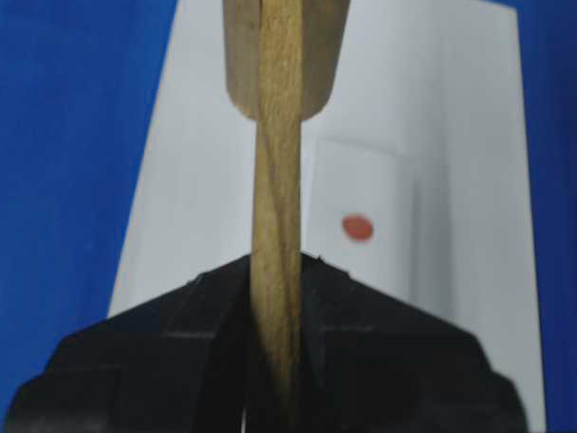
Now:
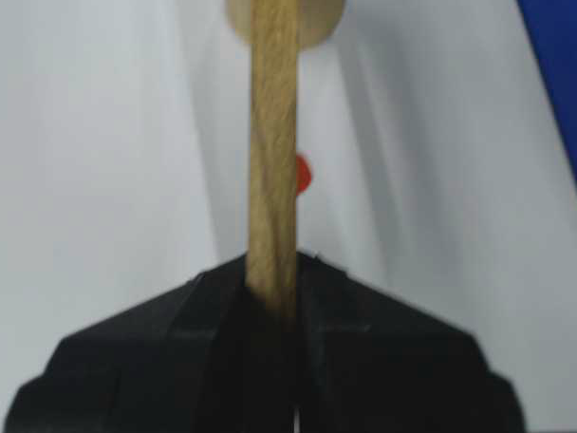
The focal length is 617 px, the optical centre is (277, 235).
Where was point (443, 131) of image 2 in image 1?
out of view
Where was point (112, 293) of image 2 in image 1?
out of view
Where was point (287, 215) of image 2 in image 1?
moved
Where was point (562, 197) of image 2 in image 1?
out of view
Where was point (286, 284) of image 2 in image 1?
moved
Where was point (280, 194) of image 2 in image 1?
moved
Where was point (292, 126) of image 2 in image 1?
moved
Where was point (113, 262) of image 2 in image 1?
out of view
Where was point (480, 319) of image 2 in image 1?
out of view
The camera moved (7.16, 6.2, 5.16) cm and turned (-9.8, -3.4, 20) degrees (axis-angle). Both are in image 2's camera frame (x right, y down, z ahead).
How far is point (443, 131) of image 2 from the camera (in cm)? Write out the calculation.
Same point in image 1: out of view, so can't triangulate
Depth ≈ 25.5 cm
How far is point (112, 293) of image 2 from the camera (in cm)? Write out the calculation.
Same point in image 1: out of view, so can't triangulate
Depth ≈ 23.8 cm
